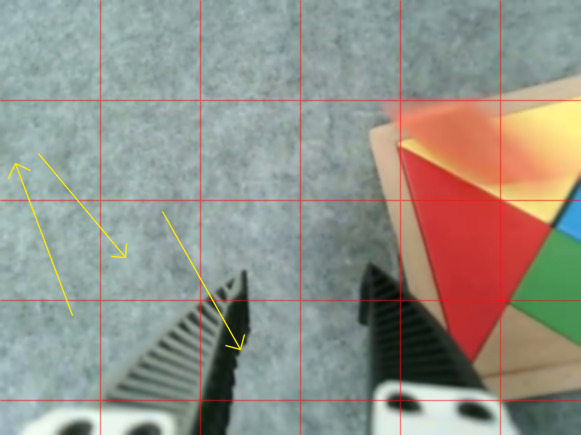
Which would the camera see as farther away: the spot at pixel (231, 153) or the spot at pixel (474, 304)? spot at pixel (231, 153)
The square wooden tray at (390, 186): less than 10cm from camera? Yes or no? No
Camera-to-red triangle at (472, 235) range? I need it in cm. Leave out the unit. 16.9
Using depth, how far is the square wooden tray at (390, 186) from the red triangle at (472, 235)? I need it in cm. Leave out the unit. 3.9
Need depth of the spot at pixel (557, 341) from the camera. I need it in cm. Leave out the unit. 16.1
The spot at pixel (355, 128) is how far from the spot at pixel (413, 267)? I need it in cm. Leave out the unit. 6.6
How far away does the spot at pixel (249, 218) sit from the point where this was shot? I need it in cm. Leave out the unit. 19.0
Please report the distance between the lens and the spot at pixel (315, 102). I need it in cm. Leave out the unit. 19.1
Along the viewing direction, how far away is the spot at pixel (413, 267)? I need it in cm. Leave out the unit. 17.3
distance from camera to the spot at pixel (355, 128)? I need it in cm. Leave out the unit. 18.7
